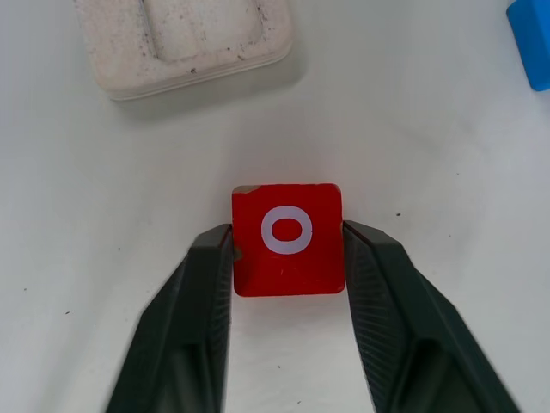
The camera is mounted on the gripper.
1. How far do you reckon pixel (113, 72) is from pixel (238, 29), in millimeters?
37 millimetres
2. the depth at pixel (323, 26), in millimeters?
109 millimetres
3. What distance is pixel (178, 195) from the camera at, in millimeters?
107 millimetres
